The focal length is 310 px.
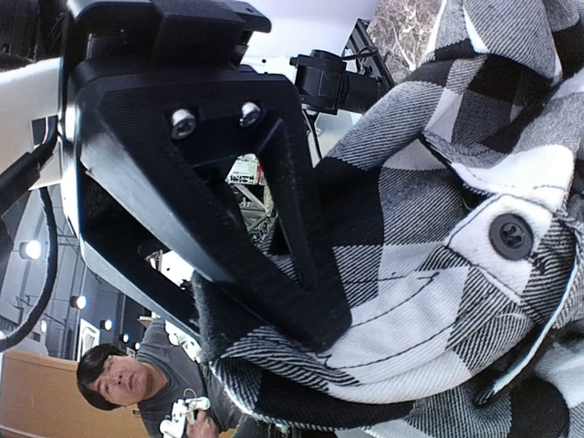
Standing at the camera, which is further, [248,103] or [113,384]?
[113,384]

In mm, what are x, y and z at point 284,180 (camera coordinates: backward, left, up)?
(-87, 0, 11)

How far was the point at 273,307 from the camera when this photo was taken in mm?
67

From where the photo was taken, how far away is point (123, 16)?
0.062 meters

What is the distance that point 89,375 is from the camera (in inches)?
30.67

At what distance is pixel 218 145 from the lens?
0.270ft

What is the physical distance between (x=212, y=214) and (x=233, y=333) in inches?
1.06

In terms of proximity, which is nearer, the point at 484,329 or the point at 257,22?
the point at 484,329

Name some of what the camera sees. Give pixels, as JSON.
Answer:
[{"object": "black button", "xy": [511, 235]}, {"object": "clothing", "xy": [438, 210]}]

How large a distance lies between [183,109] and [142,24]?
0.030 meters

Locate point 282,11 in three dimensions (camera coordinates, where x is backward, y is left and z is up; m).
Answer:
(-0.503, 0.002, 0.393)

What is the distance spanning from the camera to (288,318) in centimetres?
6.8

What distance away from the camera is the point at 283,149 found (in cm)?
8.8

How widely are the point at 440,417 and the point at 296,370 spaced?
4.7cm

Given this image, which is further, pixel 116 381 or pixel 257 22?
pixel 116 381

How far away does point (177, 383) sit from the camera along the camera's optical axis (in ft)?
2.942

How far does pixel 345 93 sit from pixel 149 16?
1.312ft

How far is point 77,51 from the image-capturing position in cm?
6.3
